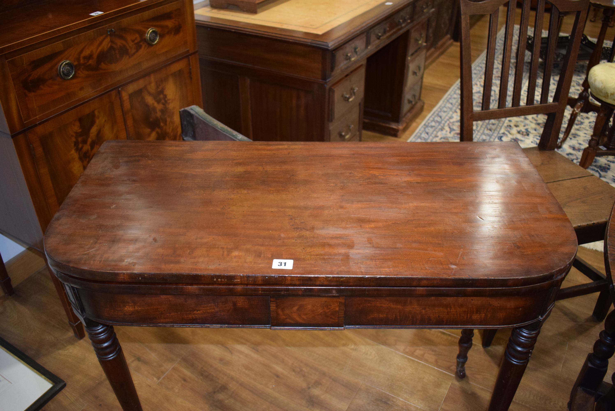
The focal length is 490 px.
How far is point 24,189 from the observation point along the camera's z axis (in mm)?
1572

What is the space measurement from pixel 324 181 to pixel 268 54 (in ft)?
4.31

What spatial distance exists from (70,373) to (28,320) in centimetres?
38

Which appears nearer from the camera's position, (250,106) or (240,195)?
(240,195)

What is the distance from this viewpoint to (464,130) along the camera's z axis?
1874mm

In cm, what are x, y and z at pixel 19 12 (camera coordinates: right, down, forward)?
(-94, -63, 160)

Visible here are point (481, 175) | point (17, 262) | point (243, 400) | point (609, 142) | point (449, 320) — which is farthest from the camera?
point (609, 142)

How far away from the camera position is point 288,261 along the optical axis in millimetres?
1017

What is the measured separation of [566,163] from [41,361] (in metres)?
2.18

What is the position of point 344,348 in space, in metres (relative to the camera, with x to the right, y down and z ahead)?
(0.15, 0.56, 1.93)

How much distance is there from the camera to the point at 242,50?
245 cm

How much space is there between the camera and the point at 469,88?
1812mm

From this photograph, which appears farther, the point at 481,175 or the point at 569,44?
the point at 569,44

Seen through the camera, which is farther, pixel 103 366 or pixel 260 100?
pixel 260 100

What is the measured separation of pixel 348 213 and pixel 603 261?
1.86 m

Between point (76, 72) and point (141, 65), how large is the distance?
280 mm

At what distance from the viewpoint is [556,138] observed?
2.01 metres

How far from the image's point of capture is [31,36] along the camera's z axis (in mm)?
1400

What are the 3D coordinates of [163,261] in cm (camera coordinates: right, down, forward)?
(-30, 11, 101)

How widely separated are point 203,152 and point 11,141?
575 millimetres

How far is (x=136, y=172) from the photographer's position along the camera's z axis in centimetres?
131

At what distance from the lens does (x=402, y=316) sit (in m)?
1.09

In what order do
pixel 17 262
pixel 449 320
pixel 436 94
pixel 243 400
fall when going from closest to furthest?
1. pixel 449 320
2. pixel 243 400
3. pixel 17 262
4. pixel 436 94
